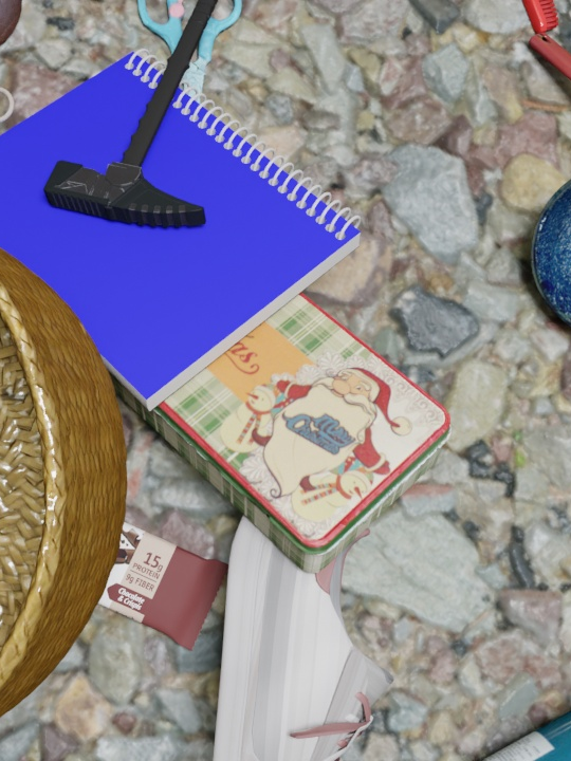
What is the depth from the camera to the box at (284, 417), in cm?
55.8
